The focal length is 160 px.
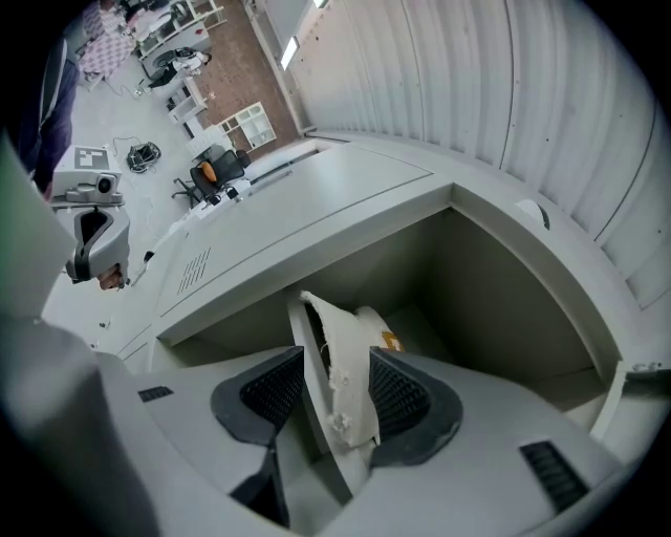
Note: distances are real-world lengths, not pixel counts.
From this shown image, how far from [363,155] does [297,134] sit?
4.712 m

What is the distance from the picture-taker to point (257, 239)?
17.5cm

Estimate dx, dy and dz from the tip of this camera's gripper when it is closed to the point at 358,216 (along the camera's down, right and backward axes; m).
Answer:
(-0.103, 0.027, -0.042)

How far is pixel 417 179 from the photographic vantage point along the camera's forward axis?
0.164 m

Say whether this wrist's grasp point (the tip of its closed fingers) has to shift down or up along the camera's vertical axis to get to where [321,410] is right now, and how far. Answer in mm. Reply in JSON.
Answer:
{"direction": "down", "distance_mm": 65}

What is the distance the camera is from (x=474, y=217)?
0.443 ft

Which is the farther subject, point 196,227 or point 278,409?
point 196,227

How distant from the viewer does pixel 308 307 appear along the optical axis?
175 mm

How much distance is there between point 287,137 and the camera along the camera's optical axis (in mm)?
3362

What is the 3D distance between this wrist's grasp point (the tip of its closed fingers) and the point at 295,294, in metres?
0.086

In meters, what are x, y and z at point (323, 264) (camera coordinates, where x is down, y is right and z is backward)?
(-0.003, -0.014, -0.156)

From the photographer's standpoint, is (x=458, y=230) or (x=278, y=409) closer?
(x=278, y=409)

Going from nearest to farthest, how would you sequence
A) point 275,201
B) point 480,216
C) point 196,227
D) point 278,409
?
point 278,409, point 480,216, point 275,201, point 196,227

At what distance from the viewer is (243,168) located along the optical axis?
2.264m

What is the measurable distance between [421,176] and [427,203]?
4.7 cm

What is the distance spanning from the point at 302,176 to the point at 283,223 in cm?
14.0

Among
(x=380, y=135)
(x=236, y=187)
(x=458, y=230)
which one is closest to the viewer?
(x=458, y=230)

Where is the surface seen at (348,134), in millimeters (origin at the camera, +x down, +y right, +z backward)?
(-1919, 164, -1876)

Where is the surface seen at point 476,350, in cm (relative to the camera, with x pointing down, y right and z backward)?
(14.9, 25.1, -21.1)

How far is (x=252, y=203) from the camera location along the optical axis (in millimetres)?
255

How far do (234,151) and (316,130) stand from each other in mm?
2290

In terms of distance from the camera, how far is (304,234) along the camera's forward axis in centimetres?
15.4

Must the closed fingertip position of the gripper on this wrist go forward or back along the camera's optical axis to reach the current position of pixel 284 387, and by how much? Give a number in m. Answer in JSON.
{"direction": "back", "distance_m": 0.035}

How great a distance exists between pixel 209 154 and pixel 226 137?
918 millimetres

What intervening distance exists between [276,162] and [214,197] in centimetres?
371.5

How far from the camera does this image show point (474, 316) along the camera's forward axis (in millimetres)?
193

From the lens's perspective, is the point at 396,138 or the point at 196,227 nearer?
the point at 196,227
